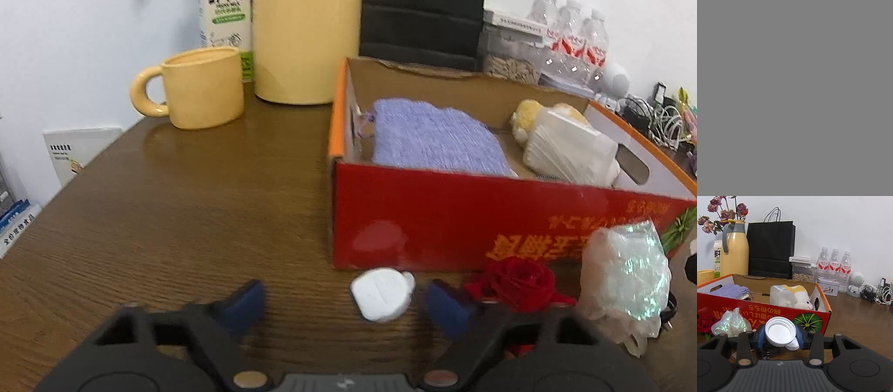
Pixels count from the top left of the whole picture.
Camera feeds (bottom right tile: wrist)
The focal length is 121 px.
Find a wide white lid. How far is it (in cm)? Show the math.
Location: (780, 331)
Endpoints: (765, 331), (796, 331)
Apparent size = 796 - 765 = 31 px
Actual size: about 3.2 cm
Distance from the camera = focal length * actual size / apparent size = 121 * 3.2 / 31 = 12.5 cm
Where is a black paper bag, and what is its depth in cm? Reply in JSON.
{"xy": [770, 249], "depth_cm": 55.5}
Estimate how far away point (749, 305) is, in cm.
21.2
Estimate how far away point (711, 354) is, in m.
0.056
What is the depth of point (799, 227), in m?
0.579
